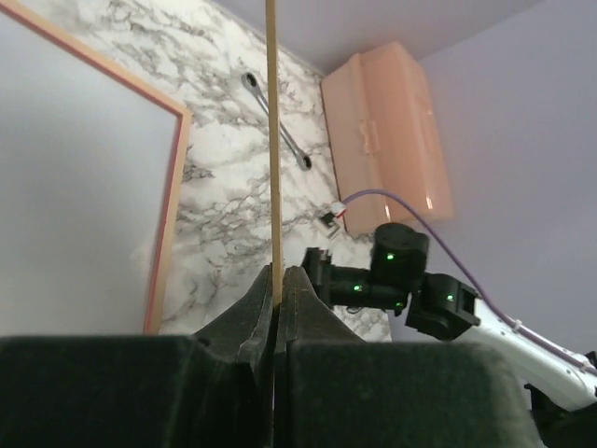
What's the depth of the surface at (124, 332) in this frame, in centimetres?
The distance between the lens and the surface at (124, 332) is 41.9 cm.
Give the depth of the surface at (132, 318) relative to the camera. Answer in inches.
The distance between the lens and the surface at (132, 318) is 16.9 in.
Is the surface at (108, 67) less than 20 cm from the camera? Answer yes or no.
no
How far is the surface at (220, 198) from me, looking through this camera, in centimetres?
The camera is separated from the surface at (220, 198) by 58.0 cm.
